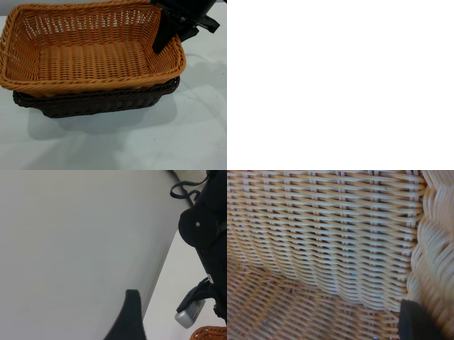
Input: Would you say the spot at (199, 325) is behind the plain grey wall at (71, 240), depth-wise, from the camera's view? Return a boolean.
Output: False
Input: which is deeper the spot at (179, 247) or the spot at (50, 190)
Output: The spot at (179, 247).
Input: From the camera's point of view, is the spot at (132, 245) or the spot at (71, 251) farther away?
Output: The spot at (132, 245).
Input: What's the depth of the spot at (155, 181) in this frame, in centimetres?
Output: Approximately 103.8 centimetres.
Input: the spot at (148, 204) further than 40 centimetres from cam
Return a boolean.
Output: True
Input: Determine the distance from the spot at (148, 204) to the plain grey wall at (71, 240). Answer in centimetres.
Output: Approximately 45.9 centimetres.
